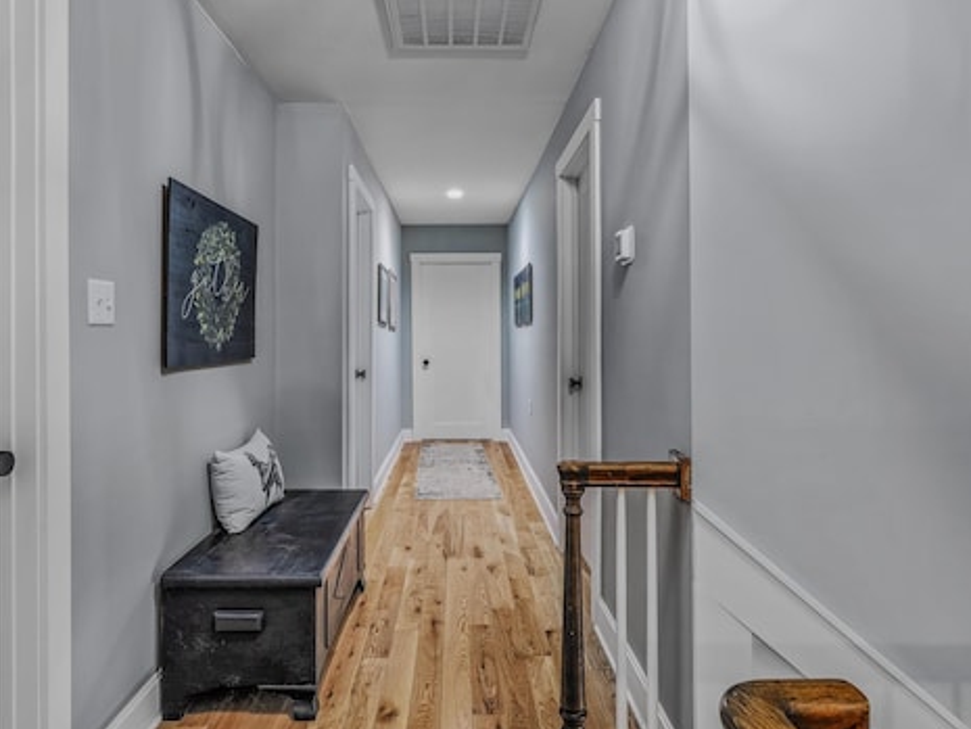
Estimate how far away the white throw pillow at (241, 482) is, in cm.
248.8
